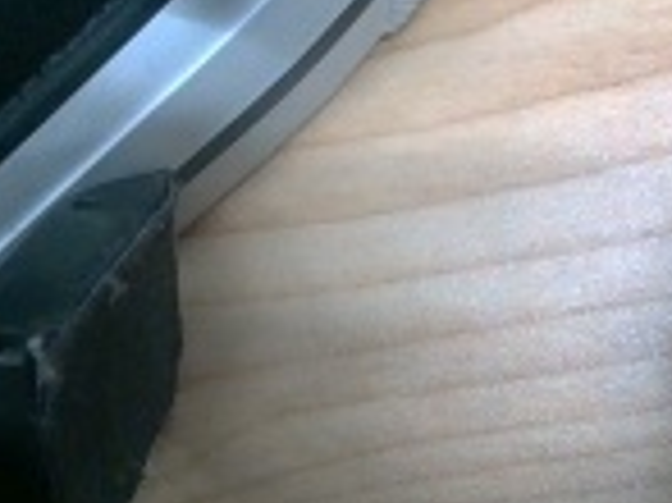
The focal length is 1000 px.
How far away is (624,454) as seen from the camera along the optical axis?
103 millimetres

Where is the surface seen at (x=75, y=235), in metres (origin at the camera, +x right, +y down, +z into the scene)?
(-0.021, -0.001, 0.080)

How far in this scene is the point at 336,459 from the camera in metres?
0.104

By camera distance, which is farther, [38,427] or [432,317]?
[432,317]

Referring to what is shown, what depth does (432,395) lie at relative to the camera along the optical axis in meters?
0.107

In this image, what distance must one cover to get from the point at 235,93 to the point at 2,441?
0.050 metres

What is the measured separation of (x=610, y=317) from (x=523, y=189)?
0.018 m

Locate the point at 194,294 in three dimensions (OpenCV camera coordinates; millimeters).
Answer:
(-16, 5, 113)

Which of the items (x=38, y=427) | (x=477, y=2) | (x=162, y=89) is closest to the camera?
(x=38, y=427)

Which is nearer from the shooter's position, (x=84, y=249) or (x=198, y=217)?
(x=84, y=249)

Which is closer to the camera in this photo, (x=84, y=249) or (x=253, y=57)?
(x=84, y=249)

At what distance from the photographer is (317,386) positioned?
0.108 m

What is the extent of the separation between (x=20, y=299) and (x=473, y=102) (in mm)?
70

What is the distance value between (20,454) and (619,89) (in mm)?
87

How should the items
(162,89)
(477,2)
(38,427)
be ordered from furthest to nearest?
(477,2) → (162,89) → (38,427)

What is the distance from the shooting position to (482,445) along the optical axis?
0.104 meters

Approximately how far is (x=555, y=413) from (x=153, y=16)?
0.189 ft

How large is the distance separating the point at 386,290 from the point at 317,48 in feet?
0.093

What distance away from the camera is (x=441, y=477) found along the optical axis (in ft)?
0.338

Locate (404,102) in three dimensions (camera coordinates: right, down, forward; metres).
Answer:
(0.009, -0.019, 0.123)

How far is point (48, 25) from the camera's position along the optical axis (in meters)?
0.088

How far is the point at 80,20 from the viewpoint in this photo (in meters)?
0.090

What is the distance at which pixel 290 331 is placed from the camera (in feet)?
0.363
